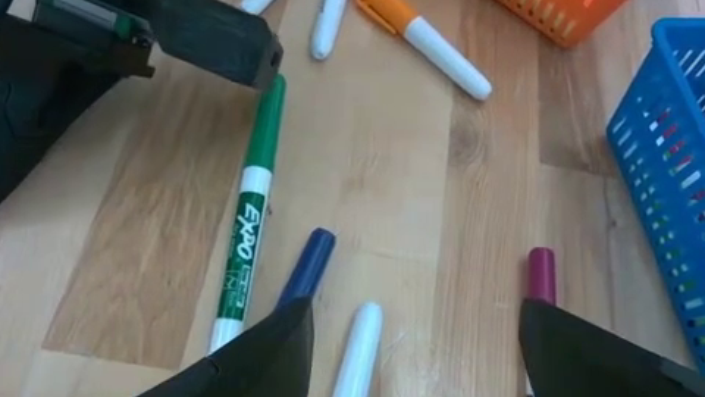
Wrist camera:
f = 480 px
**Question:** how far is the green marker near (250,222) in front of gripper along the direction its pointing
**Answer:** 71 millimetres

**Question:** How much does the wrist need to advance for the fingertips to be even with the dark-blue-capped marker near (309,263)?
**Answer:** 65 millimetres

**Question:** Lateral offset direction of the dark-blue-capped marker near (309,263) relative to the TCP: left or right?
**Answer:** Left

